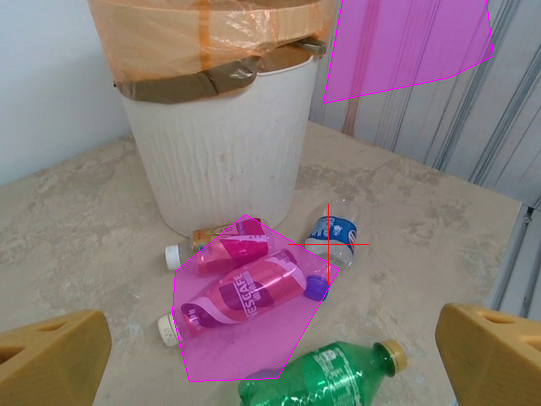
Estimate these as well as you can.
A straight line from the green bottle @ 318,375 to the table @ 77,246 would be 37.0 centimeters long.
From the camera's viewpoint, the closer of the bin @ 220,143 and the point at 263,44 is the point at 263,44.
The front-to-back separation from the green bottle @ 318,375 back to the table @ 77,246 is 18.2 centimeters.
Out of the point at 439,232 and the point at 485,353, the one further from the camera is the point at 439,232.
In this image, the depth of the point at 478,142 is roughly 62.9 centimeters.
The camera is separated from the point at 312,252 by 44.7 centimeters.
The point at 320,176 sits 60.9 centimeters from the camera.
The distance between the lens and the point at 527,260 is 48.6 centimeters.
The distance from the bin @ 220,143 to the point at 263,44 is 10.9 centimeters.
